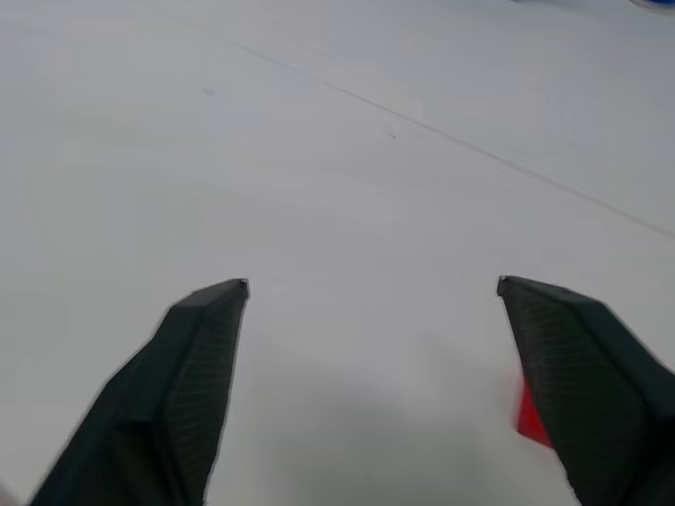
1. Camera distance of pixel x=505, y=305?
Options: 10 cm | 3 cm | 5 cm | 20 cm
10 cm
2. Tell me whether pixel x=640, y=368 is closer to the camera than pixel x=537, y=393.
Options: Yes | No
Yes
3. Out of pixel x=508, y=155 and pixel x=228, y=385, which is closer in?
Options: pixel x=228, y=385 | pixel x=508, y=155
pixel x=228, y=385
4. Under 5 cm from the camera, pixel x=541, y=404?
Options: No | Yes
No
